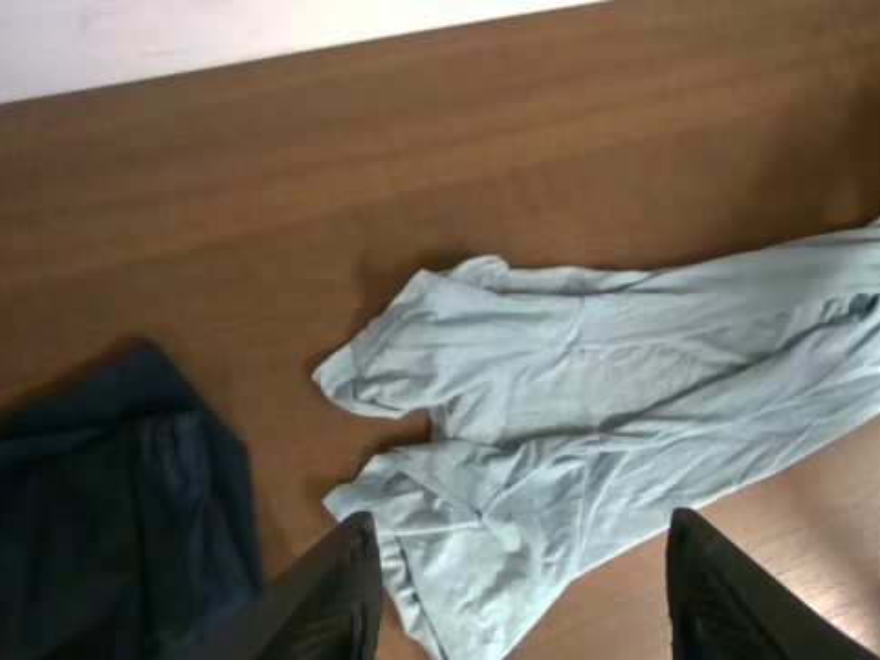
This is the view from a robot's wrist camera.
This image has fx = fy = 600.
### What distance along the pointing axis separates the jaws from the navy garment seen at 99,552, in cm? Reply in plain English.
The approach-axis offset between the TCP and the navy garment seen at 99,552 is 19.4 centimetres.

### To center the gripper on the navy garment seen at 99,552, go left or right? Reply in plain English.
Relative to the end effector, the navy garment seen at 99,552 falls on the left.

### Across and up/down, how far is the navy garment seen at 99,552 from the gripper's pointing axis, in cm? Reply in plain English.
To line the gripper up with the navy garment seen at 99,552 in its own frame, it should move 26.4 centimetres left and 21.0 centimetres down.

